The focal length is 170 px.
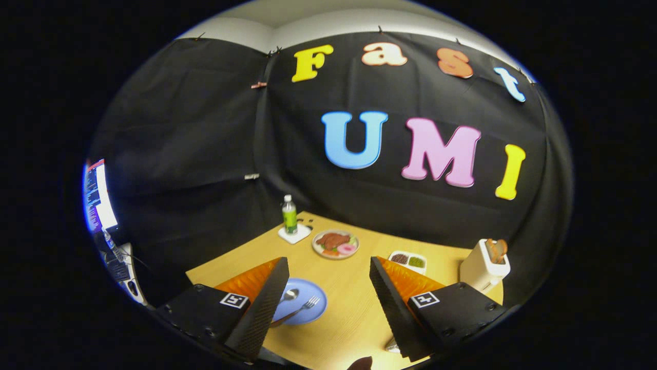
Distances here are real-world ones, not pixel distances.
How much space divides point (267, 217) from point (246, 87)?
3.469 feet

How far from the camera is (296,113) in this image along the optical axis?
86.5cm

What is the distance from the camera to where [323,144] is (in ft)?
2.80

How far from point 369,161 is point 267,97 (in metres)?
0.84

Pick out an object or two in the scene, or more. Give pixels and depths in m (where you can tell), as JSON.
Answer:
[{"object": "small white dish", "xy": [407, 260], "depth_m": 0.563}, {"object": "blue plate", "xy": [316, 312], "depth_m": 0.347}, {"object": "monitor", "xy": [97, 195]}, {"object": "wooden table", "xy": [349, 308], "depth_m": 0.375}, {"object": "green bottle", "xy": [289, 216], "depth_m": 0.732}, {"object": "spoon", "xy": [289, 295], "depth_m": 0.403}]

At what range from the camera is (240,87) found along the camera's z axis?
0.74 metres

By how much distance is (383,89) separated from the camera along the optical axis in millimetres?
617

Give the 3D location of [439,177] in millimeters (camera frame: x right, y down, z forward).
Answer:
(475, -75, 636)

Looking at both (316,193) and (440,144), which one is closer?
(440,144)

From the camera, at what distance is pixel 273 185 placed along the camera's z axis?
108.2 centimetres

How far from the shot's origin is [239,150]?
903 millimetres

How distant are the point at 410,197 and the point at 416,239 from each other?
268mm

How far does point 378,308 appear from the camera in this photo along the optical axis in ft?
1.19

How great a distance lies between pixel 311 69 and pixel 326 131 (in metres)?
0.48

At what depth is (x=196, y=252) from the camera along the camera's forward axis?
2.360 feet

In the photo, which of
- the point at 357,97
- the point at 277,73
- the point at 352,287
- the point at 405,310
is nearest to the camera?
the point at 405,310

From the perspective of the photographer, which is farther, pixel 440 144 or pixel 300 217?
pixel 300 217

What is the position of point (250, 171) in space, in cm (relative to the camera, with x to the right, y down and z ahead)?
(-53.9, -15.1, 101.4)
